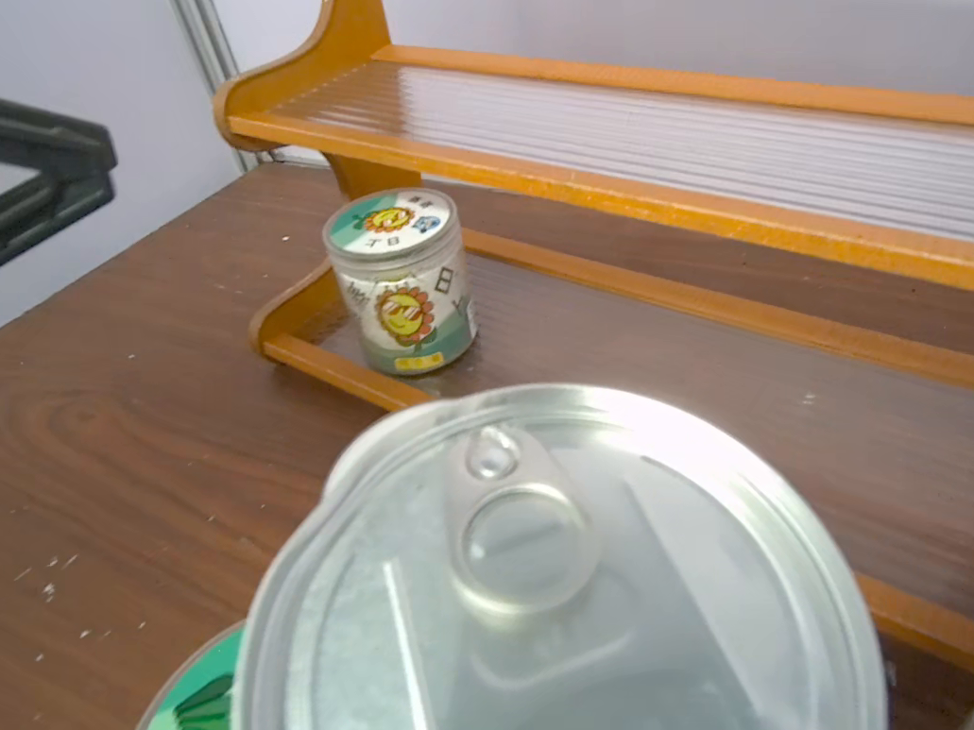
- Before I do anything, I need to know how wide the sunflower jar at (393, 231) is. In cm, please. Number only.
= 7.8
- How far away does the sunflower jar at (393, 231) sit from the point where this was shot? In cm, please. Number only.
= 38.6
